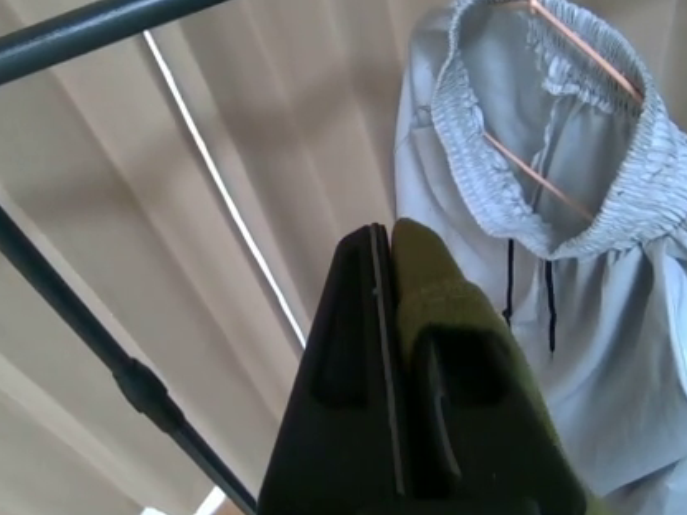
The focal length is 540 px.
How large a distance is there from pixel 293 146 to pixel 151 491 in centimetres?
78.4

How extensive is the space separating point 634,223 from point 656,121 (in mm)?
47

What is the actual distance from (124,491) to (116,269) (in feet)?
1.88

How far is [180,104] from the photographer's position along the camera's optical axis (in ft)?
1.78

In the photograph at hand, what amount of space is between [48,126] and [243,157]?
19.4cm

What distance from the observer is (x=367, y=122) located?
61.4 centimetres

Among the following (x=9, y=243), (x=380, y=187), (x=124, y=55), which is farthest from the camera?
(x=380, y=187)

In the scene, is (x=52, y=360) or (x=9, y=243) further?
(x=52, y=360)

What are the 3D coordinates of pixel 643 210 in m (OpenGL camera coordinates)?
(0.136, 0.021, -0.240)

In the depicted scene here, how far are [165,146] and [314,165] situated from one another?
0.551ft

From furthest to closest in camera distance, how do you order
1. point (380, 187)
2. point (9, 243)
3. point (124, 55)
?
1. point (380, 187)
2. point (124, 55)
3. point (9, 243)

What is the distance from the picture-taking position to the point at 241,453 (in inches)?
39.78

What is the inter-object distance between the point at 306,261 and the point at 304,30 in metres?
0.30

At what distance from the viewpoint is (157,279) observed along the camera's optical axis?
0.68m

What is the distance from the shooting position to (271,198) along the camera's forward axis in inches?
25.63

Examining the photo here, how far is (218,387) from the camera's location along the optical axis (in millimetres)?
860

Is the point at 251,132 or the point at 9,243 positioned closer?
the point at 9,243

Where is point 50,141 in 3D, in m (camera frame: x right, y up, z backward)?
(-0.293, 0.117, -0.538)

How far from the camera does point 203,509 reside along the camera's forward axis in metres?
1.17

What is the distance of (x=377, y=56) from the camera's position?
1.836 feet

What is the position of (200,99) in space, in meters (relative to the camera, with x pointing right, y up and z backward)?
(-0.145, 0.161, -0.548)

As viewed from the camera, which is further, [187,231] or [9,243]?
[187,231]

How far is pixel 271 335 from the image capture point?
806 mm
